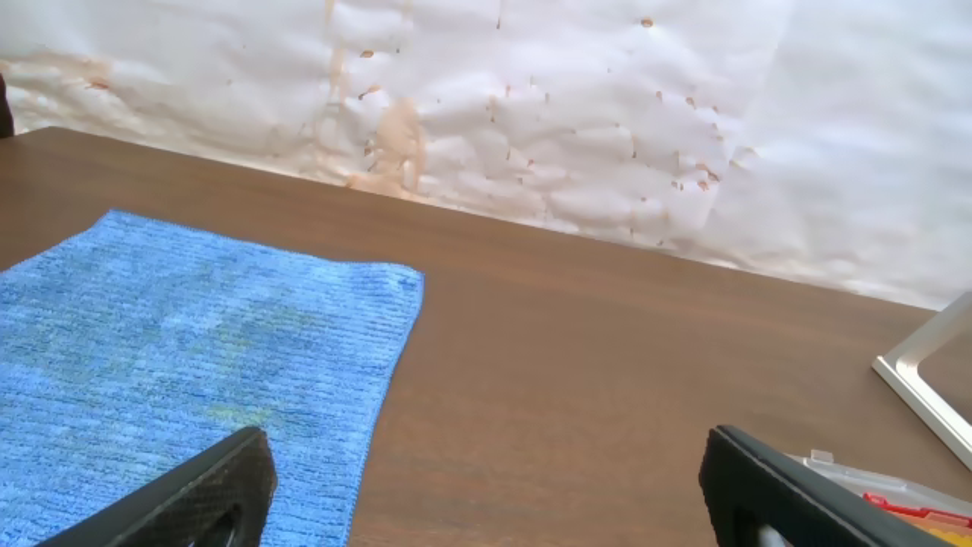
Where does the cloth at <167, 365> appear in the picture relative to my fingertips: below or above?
above
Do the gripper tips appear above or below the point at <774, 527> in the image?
above
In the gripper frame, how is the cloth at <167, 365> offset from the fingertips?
0.212 meters to the left; 0.121 meters down; 0.175 meters forward
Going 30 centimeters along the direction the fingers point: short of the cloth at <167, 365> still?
no
